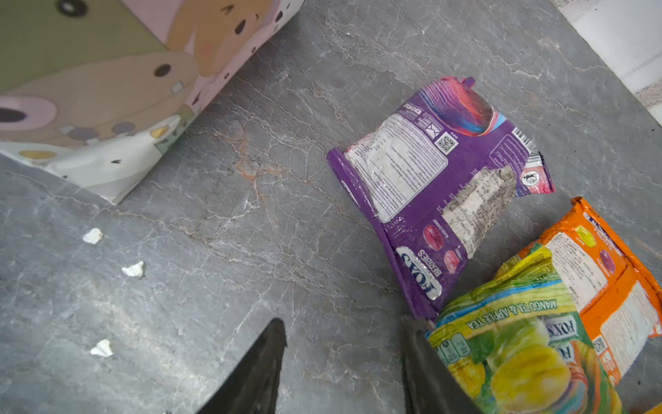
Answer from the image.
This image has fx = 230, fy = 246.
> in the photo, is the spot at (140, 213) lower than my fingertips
no
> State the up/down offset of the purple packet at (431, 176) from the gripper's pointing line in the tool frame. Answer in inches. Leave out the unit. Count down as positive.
-1.1
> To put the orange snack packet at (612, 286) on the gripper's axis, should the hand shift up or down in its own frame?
down
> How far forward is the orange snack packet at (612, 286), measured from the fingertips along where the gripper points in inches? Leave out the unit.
3.0
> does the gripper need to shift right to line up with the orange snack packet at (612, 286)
yes
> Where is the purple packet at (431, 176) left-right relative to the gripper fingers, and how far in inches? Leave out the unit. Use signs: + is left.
-2.5
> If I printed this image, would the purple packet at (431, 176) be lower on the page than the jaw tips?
no
